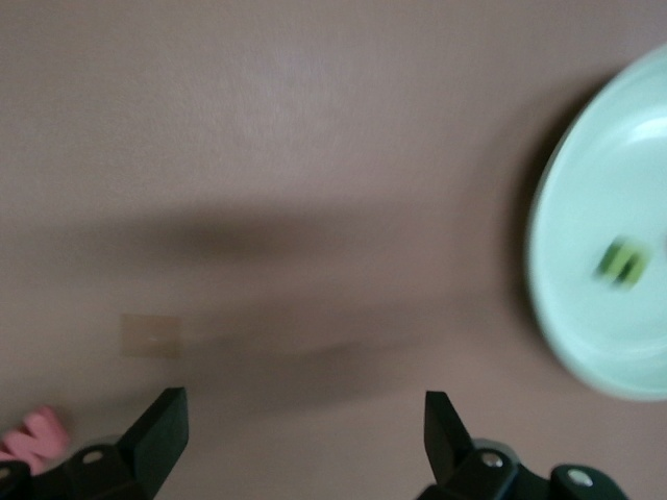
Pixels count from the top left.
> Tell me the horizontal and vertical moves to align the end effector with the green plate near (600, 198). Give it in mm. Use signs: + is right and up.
+164, +82
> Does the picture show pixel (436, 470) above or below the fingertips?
below
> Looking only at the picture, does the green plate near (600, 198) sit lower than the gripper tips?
no
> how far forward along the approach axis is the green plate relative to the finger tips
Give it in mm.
75
